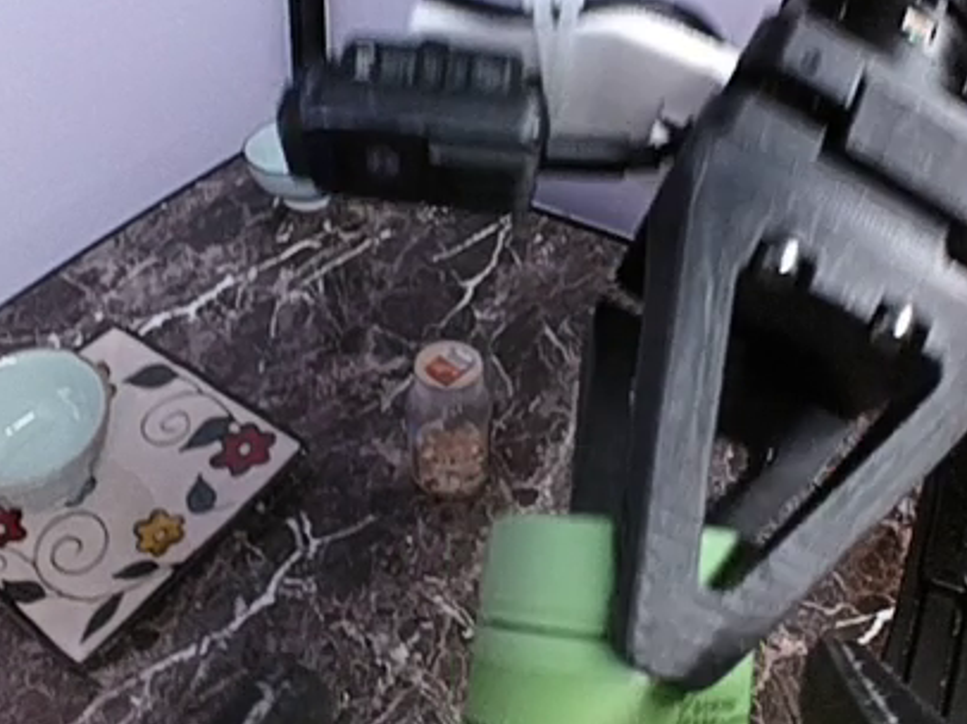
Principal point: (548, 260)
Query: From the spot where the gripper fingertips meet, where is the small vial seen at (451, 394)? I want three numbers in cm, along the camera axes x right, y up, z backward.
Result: [-5.6, -1.9, -35.3]
